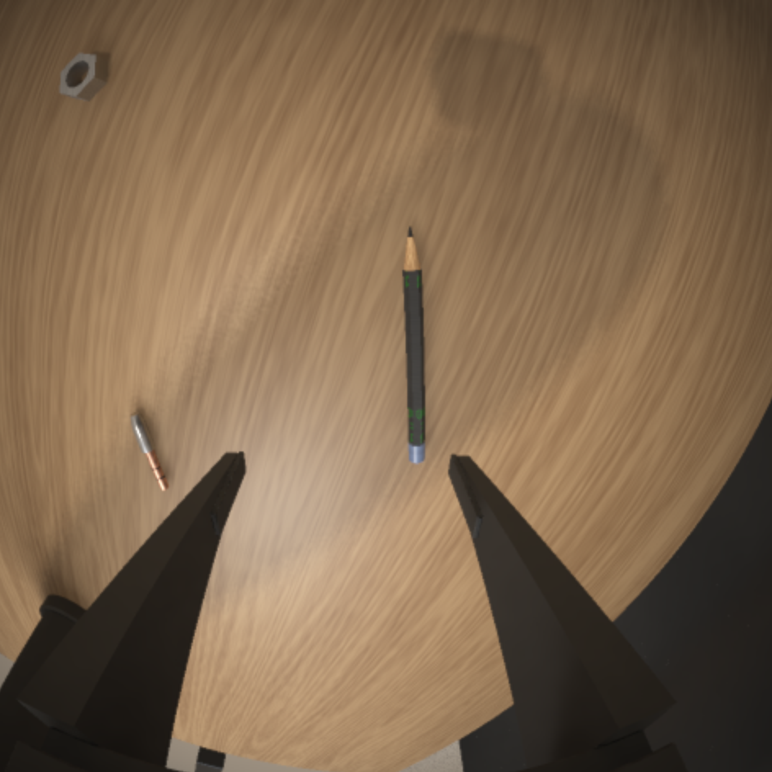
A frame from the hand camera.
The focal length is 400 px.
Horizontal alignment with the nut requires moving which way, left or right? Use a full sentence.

To bring the tool in line with the nut, nudge it left.

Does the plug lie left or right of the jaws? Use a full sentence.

With respect to the fingers, the plug is located on the left.

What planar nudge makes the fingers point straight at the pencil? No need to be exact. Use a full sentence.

The horizontal and vertical correction to target the pencil is 3 cm right and 2 cm up.

